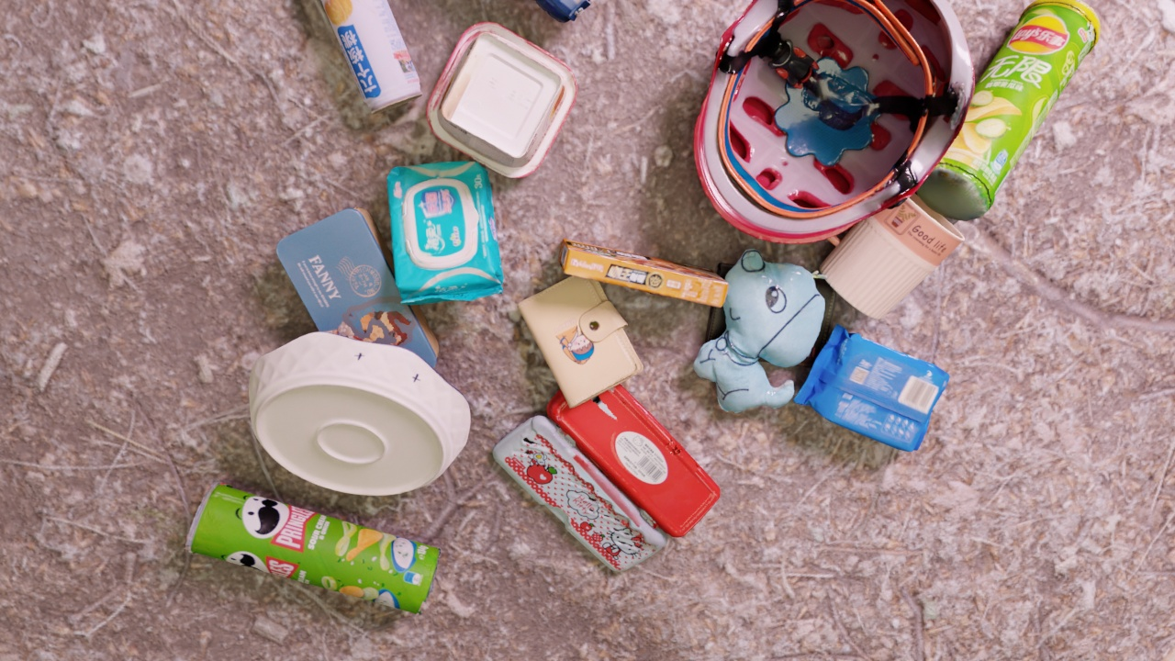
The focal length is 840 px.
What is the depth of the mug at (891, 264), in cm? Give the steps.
Edge pixels: (932, 209), (843, 299)
True size ≈ 12.0 cm
Apparent size = √((932 − 843)² + (299 − 209)²) = 127 px
Depth = focal length × true size ÷ apparent size = 840 × 12.0 ÷ 127 = 79.4 cm
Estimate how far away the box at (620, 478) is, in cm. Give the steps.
Edge pixels: (551, 397), (687, 532)
True size ≈ 19.5 cm
Apparent size = √((687 − 551)² + (532 − 397)²) = 192 px
Depth = focal length × true size ÷ apparent size = 840 × 19.5 ÷ 192 = 85.3 cm
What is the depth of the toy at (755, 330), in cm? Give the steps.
Edge pixels: (784, 263), (731, 412)
True size ≈ 15.5 cm
Apparent size = √((784 − 731)² + (412 − 263)²) = 158 px
Depth = focal length × true size ÷ apparent size = 840 × 15.5 ÷ 158 = 82.4 cm
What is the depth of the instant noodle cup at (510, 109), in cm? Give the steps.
Edge pixels: (443, 68), (559, 133)
True size ≈ 11.5 cm
Apparent size = √((559 − 443)² + (133 − 68)²) = 133 px
Depth = focal length × true size ÷ apparent size = 840 × 11.5 ÷ 133 = 72.6 cm
